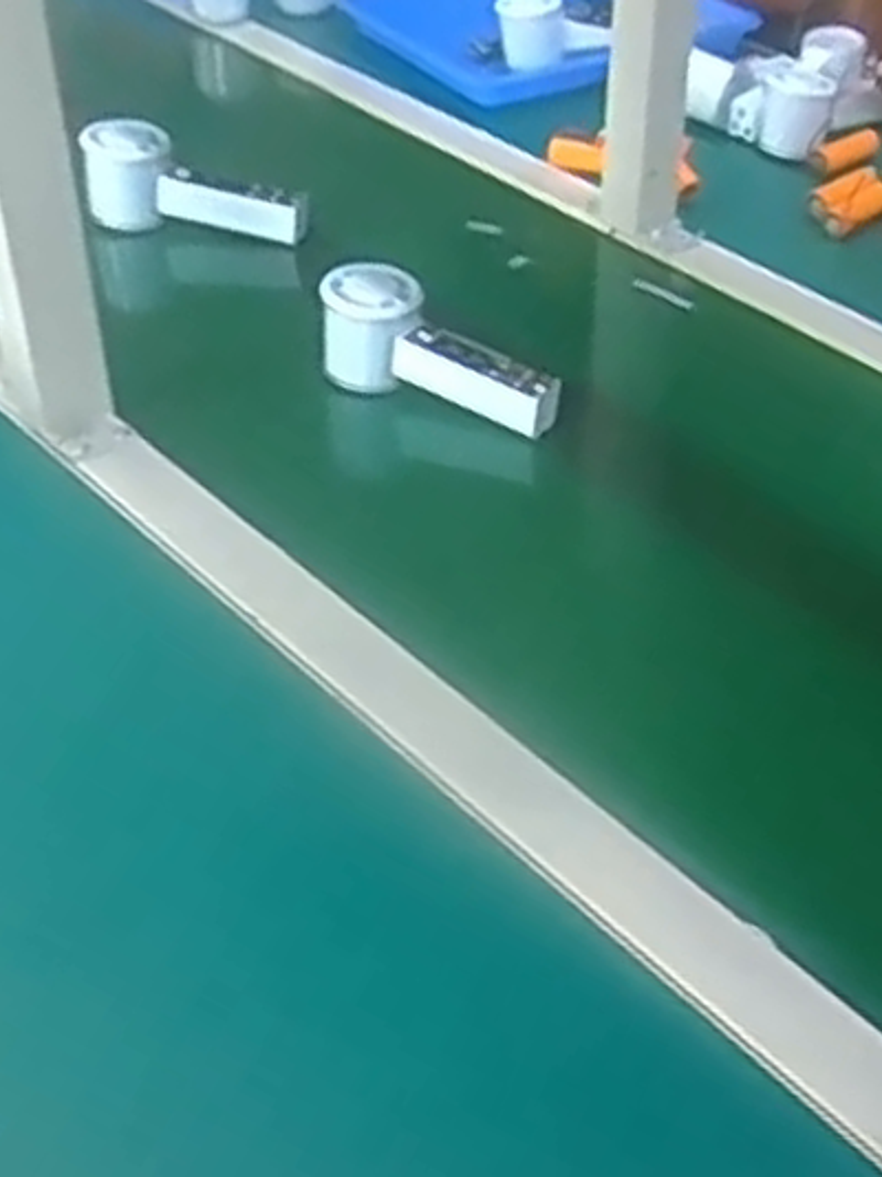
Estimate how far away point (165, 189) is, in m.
0.986
